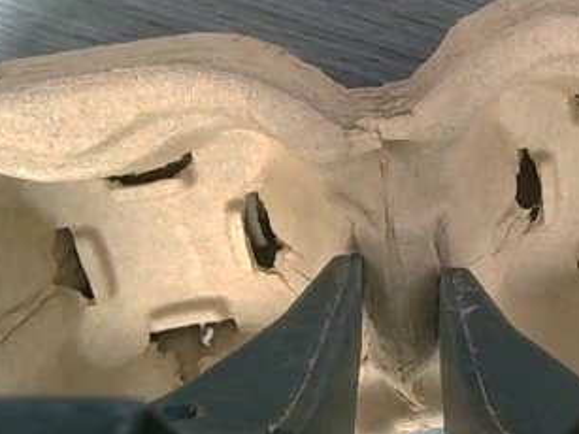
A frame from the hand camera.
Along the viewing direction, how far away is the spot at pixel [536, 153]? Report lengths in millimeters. 156 millimeters.
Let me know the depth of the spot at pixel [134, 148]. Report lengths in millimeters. Roughly 144 millimeters from the viewpoint.
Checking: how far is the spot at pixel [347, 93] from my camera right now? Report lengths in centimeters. It's about 15.3 centimeters away.
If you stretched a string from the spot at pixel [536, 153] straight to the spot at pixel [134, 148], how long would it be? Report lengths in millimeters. approx 83 millimeters
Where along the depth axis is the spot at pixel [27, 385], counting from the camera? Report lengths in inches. I'd estimate 6.7 inches.
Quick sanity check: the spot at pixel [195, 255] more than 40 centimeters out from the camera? no
